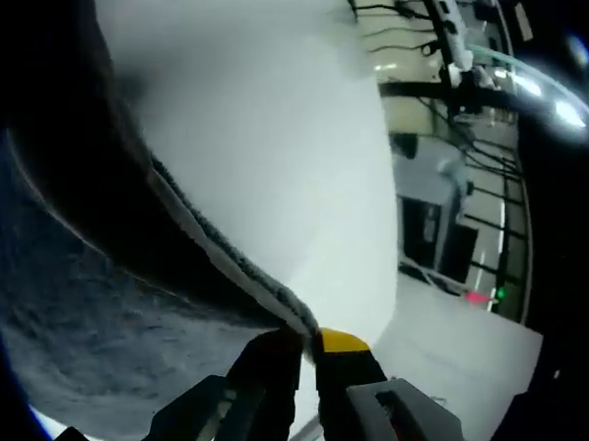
- What is the distance between the camera and the surface at (354, 174) in centimeters? Answer in JSON.
- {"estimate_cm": 24.2}
- closest to cam between the surface at (250, 111) and the surface at (316, 242)? Answer in JSON.
- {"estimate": "surface at (250, 111)"}
- Do you think the surface at (413, 132) or the surface at (361, 358) is closer to the camera? Answer in JSON.
- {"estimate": "surface at (361, 358)"}
- From where this photo was taken, how far away is the surface at (416, 371) in centimeters? Answer in JSON.
- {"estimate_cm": 148.5}
- I'm wondering how far the surface at (354, 174) is from the surface at (361, 358). [centimeters] Answer in JSON.
- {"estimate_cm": 20.9}
- Estimate, in the real 3D scene, the distance from the surface at (413, 132) to the surface at (316, 242). [centimeters] Answer in JSON.
- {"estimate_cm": 231.4}
